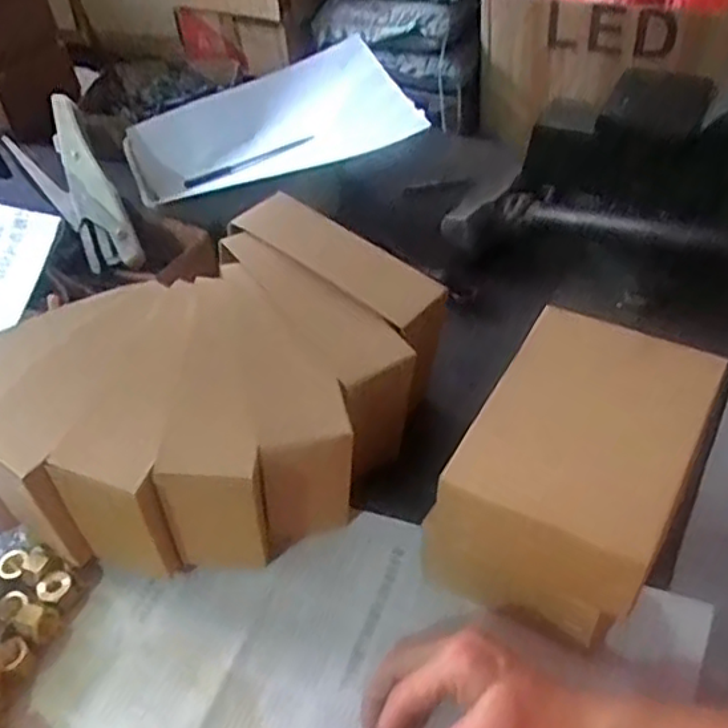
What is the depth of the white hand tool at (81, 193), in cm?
67.8
